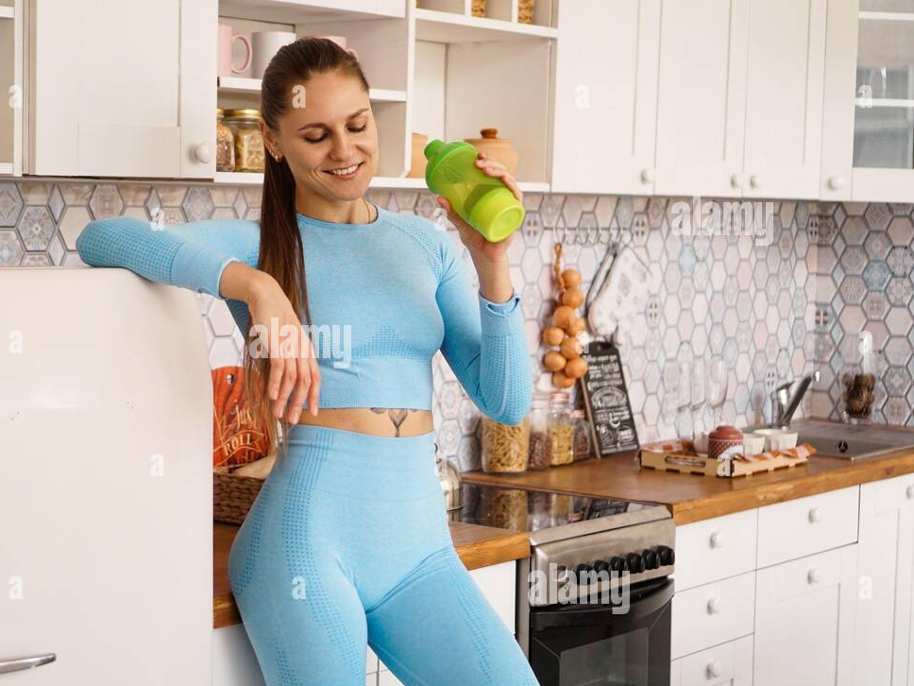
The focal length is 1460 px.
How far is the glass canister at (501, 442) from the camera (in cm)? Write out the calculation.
Endpoints: (489, 418), (489, 473)
Actual size ≈ 13.3 cm
Size in the image = 473 - 418 = 55 px
Distance = focal length · actual size / size in the image = 1460 · 13.3 / 55 = 353.1 cm
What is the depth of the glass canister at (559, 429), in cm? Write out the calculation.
Endpoints: (560, 392), (563, 465)
Actual size ≈ 18.9 cm
Size in the image = √((563 - 560)² + (465 - 392)²) = 73 px
Distance = focal length · actual size / size in the image = 1460 · 18.9 / 73 = 378.0 cm
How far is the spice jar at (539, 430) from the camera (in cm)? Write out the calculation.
Endpoints: (540, 391), (538, 469)
Actual size ≈ 19.6 cm
Size in the image = √((540 - 538)² + (469 - 391)²) = 78 px
Distance = focal length · actual size / size in the image = 1460 · 19.6 / 78 = 366.9 cm
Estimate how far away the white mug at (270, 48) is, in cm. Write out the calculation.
Endpoints: (260, 31), (259, 78)
Actual size ≈ 8.8 cm
Size in the image = √((260 - 259)² + (78 - 31)²) = 47 px
Distance = focal length · actual size / size in the image = 1460 · 8.8 / 47 = 273.4 cm
